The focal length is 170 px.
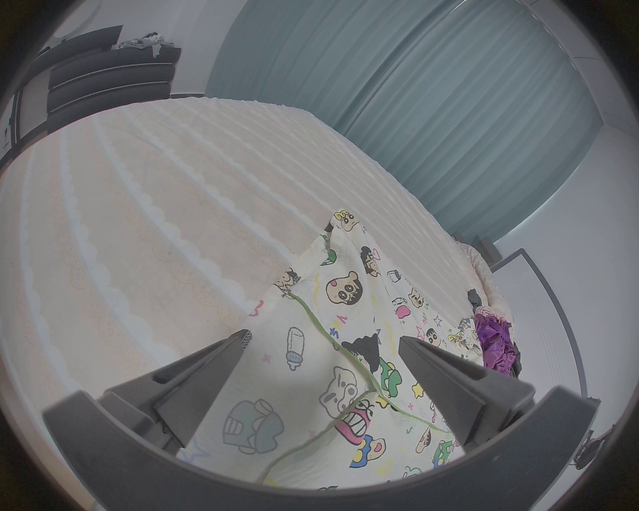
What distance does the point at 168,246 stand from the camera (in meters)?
0.128

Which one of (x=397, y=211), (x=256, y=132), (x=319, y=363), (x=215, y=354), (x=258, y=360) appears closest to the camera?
(x=215, y=354)

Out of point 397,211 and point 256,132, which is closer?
point 256,132

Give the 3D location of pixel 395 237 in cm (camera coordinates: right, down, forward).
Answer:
(19.5, -4.5, 41.2)

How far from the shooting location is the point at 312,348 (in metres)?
0.149

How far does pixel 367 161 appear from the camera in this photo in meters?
0.822

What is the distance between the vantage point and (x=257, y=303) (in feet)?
0.488

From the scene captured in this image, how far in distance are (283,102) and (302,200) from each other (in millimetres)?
1485

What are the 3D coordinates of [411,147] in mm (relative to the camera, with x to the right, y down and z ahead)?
(704, -817, 1079)

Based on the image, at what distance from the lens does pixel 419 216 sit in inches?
29.74

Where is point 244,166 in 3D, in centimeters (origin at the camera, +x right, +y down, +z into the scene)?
(-12.2, -14.7, 25.4)

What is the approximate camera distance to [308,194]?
0.301 metres

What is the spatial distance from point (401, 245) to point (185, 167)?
1.503 ft

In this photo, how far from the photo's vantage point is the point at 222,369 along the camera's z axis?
0.071 metres

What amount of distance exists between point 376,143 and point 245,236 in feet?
4.551

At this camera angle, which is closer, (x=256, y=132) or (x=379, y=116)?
(x=256, y=132)

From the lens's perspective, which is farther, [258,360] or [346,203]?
[346,203]

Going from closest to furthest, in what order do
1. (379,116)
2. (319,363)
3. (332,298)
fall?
(319,363), (332,298), (379,116)

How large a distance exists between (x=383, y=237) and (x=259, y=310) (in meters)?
0.310

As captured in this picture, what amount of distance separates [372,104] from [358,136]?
27.7 centimetres

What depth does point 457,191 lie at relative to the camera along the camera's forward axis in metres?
1.122

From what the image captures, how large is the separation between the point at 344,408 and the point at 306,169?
413 mm

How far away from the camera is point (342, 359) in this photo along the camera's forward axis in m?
0.157
